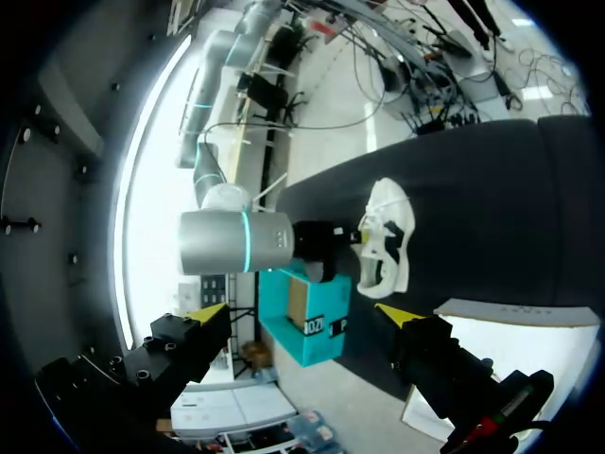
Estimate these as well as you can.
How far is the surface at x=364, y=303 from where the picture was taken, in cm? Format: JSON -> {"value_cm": 53.8}
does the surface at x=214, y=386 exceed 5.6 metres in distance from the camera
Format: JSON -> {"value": false}
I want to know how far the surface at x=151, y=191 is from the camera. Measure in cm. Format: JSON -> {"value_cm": 245.6}
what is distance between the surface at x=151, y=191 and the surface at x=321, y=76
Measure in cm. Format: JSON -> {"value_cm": 310.7}
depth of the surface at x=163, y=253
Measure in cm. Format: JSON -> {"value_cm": 256.4}
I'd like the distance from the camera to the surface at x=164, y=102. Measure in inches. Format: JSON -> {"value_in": 93.5}
